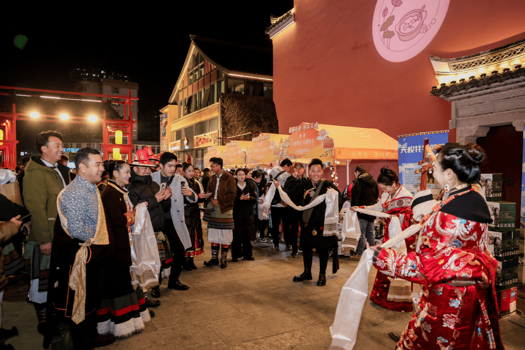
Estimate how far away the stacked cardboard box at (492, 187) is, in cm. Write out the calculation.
Edge pixels: (491, 173), (491, 201)
Real size ≈ 34.2 cm
Size in pixels = 201 - 173 = 28 px
Focal length ≈ 310 px
Distance from the camera = focal length × real size / size in pixels = 310 × 34.2 / 28 = 378.6 cm
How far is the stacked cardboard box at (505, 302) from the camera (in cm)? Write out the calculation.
Edge pixels: (516, 287), (500, 317)
Real size ≈ 41.8 cm
Size in pixels = √((516 - 500)² + (317 - 287)²) = 34 px
Distance from the camera = focal length × real size / size in pixels = 310 × 41.8 / 34 = 381.1 cm
